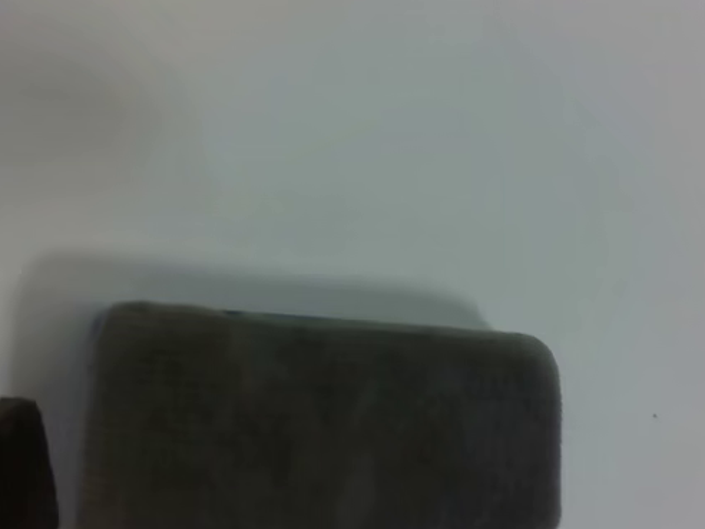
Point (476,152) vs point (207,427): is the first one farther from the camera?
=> yep
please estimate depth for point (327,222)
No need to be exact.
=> roughly 22 centimetres
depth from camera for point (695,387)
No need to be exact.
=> roughly 26 centimetres
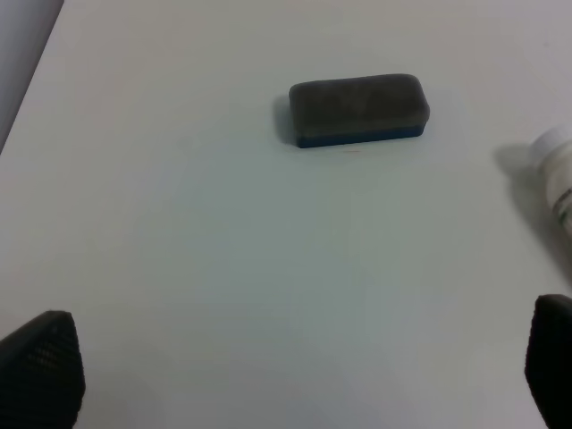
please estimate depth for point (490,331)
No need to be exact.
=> roughly 37 centimetres
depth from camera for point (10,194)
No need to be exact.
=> roughly 44 centimetres
